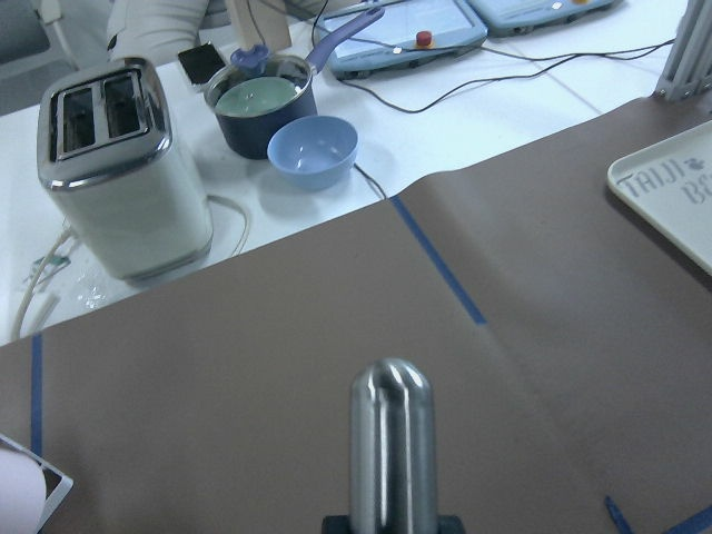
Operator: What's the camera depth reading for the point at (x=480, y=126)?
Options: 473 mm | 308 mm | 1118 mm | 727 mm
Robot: 727 mm
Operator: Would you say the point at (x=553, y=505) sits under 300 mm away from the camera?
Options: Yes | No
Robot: No
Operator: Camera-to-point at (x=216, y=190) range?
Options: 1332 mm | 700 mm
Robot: 700 mm
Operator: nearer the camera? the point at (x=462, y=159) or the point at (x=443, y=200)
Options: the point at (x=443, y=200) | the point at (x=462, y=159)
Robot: the point at (x=443, y=200)
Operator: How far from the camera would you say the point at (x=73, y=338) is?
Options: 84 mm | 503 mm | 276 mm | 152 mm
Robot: 503 mm
